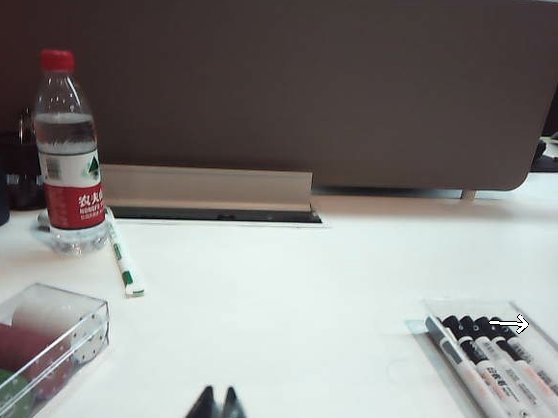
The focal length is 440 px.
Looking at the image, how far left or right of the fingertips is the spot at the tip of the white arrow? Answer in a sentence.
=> The sideways correction needed to align the end effector with the spot at the tip of the white arrow is 26.1 centimeters right.
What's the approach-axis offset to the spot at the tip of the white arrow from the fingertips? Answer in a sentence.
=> Along the tool axis, the spot at the tip of the white arrow sits beyond the tool tip by 26.1 centimeters.
